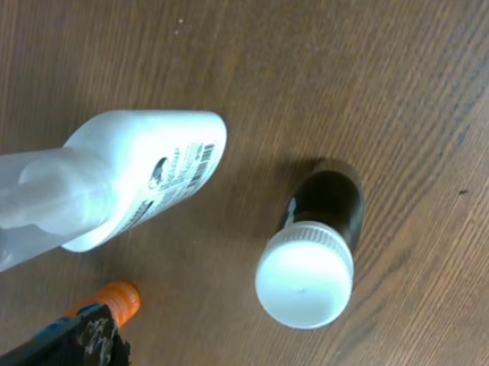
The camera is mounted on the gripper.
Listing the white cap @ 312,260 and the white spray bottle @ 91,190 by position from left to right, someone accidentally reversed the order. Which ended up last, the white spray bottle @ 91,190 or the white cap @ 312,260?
the white spray bottle

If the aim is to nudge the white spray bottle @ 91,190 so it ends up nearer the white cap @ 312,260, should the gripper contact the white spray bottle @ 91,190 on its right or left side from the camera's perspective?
left

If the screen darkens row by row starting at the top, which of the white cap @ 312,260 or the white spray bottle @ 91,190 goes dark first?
the white spray bottle

